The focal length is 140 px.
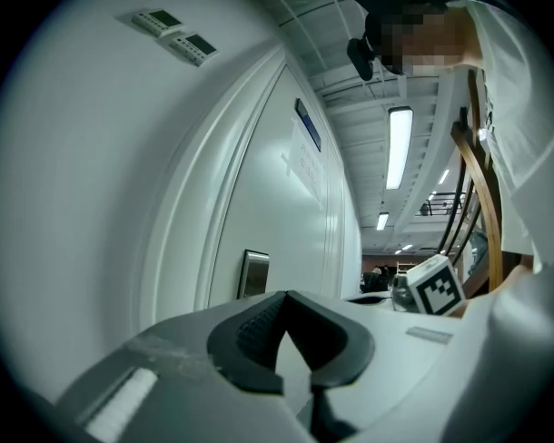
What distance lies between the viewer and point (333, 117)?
3.464ft

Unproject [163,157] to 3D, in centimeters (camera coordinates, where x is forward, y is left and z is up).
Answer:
(14.1, 15.0, 8.4)

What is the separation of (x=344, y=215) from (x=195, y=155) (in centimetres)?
112.8

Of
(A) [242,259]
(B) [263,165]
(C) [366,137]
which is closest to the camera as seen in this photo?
(A) [242,259]

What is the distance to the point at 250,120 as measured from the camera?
268 millimetres

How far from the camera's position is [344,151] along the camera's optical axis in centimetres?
141.4

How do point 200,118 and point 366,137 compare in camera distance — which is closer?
point 200,118

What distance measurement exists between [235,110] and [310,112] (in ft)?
1.948

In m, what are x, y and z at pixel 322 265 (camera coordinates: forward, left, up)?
(0.630, -0.222, -0.215)

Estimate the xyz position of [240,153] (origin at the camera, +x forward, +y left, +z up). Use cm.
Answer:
(25.2, 7.4, 13.5)

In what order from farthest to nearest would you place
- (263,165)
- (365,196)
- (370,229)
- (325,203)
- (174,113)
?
(370,229) → (365,196) → (325,203) → (263,165) → (174,113)

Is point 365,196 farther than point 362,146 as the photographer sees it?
Yes

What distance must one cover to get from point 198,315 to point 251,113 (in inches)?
14.37

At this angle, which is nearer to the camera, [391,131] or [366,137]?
[391,131]

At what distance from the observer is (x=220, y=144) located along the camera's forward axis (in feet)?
0.655

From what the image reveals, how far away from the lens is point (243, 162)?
26.4 cm

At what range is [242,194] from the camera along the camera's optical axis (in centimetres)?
26.3

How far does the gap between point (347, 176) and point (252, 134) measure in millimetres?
1591

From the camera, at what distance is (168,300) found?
0.129 metres

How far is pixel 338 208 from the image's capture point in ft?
2.961

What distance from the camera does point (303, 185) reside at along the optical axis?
48.7 centimetres

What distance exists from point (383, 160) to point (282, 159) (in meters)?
1.705

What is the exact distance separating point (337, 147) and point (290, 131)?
2.747 ft
